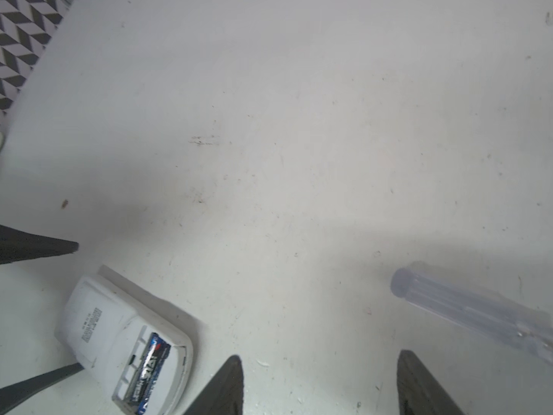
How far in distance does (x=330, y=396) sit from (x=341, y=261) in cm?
7.0

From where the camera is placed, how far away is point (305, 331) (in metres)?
0.150

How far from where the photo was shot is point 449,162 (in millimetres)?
145

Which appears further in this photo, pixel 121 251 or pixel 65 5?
pixel 65 5

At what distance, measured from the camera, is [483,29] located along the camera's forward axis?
0.547ft

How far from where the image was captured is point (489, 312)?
11.1cm

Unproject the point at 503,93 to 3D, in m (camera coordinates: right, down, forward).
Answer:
(0.140, -0.067, 0.145)

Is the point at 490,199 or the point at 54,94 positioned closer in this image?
the point at 490,199

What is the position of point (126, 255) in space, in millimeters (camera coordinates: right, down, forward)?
(-136, 43, 253)

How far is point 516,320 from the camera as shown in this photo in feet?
0.344

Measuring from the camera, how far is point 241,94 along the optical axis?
0.260 metres

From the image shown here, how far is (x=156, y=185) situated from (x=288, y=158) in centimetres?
14.4

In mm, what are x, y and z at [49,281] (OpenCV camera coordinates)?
(-234, 74, 295)

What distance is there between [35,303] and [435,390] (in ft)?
1.221

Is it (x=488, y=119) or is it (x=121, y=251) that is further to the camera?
(x=121, y=251)

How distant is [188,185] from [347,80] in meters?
0.163

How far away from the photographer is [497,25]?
163mm

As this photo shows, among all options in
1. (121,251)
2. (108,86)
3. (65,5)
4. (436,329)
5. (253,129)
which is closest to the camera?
(436,329)

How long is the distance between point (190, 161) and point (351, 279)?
0.185 metres

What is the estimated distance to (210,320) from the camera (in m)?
0.186

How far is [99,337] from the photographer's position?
213mm

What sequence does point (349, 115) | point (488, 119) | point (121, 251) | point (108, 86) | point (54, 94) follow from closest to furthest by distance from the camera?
point (488, 119) → point (349, 115) → point (121, 251) → point (108, 86) → point (54, 94)

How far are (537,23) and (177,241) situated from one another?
0.972 ft
